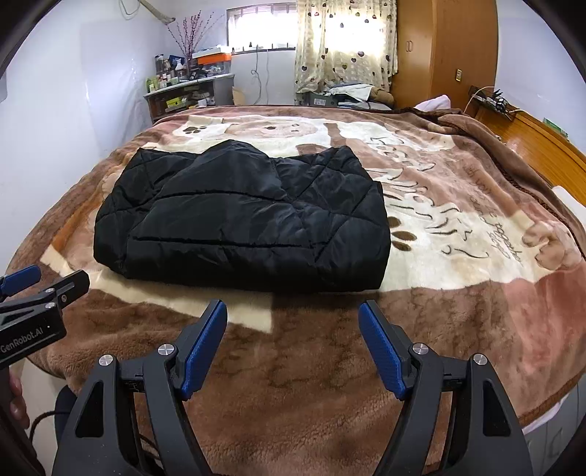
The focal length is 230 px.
(1) Estimate the distance between the camera and point x=202, y=107. Give it in meters. Answer in JSON.
Solution: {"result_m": 1.151}
(2) Estimate the distance between the camera and point x=213, y=260. Give it in meters. Answer in JSON.
Solution: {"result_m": 0.272}
(3) Estimate the distance between the camera and point x=349, y=396. Give it in meters. Answer in JSON.
Solution: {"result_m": 0.208}
(4) Estimate the distance between the camera and point x=290, y=305. Give it in meters. Answer in JSON.
Solution: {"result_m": 0.300}
(5) Estimate the distance between the camera and point x=176, y=258. Give it in meters. Answer in JSON.
Solution: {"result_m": 0.277}
(6) Estimate the distance between the camera and point x=252, y=359. Give it in meters. Answer in JSON.
Solution: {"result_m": 0.245}
(7) What's the depth to point x=299, y=140, in meters? Answer in JSON.
Solution: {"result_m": 0.742}
(8) Roughly how far is point x=202, y=107 from point x=299, y=140 in the actual scene, in meters? Answer in JSON.
Solution: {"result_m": 0.872}
